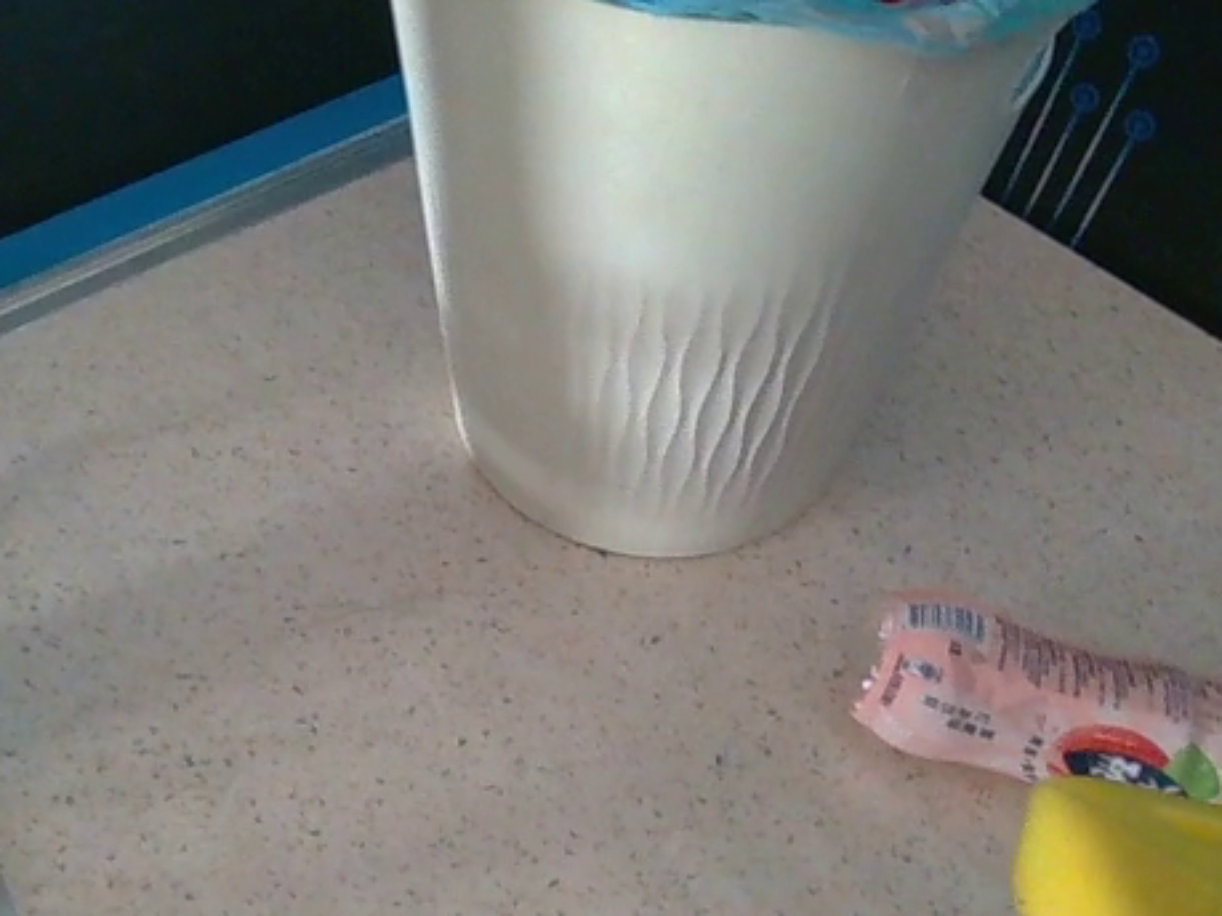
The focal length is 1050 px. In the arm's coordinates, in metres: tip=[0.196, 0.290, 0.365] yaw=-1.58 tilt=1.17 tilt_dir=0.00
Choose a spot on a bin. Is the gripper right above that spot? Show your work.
Bin: pixel (693, 222)
Where the gripper would land: below the picture
Offset right in the picture ≈ 0.068 m
Offset up in the picture ≈ 0.256 m
Picture right, in the arm's axes = (cos(yaw), sin(yaw)) = (cos(-1.58), sin(-1.58)) = (-0.009, -1.000)
Picture up, in the arm's axes = (-sin(yaw), cos(yaw)) = (1.000, -0.009)
Move = offset right × picture right + offset up × picture up = 0.068 × (-0.009, -1.000) + 0.256 × (1.000, -0.009) = (0.255, -0.070) m
Goal = tip + move = (0.196, 0.290) + (0.255, -0.070) = (0.451, 0.220) m
Length of the move = √(0.255² + (-0.070)²) = 0.264 m
Lined up (within 0.02 m)? 0.264 ≥ 0.02, so no
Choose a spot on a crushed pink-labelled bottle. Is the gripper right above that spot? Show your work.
Crushed pink-labelled bottle: pixel (970, 688)
Where the gripper would land: below the picture
Offset right in the picture ≈ 0.189 m
Offset up in the picture ≈ 0.166 m
Picture right, in the arm's axes = (cos(yaw), sin(yaw)) = (cos(-1.58), sin(-1.58)) = (-0.009, -1.000)
Picture up, in the arm's axes = (-sin(yaw), cos(yaw)) = (1.000, -0.009)
Move = offset right × picture right + offset up × picture up = 0.189 × (-0.009, -1.000) + 0.166 × (1.000, -0.009) = (0.164, -0.190) m
Goal = tip + move = (0.196, 0.290) + (0.164, -0.190) = (0.360, 0.100) m
Length of the move = √(0.164² + (-0.190)²) = 0.251 m
Lined up (within 0.02 m)? 0.251 ≥ 0.02, so no
